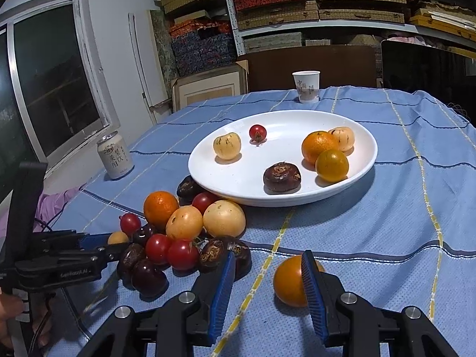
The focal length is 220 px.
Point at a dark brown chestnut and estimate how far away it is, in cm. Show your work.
Location: (282, 177)
Edge pixels: (264, 183), (299, 171)
Span in pixels = √((299 - 264)² + (183 - 171)²) = 37 px
Actual span ≈ 4.0 cm
Depth = focal length × actual span / span in pixels = 220 × 4.0 / 37 = 23.8 cm
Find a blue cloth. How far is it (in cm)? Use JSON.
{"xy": [373, 235], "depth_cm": 18.7}
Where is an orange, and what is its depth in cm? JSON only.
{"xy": [320, 141], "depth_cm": 25.6}
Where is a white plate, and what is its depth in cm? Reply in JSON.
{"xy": [238, 180], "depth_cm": 27.9}
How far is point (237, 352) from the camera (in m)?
0.126
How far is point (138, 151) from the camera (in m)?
0.475
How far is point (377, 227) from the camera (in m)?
0.193
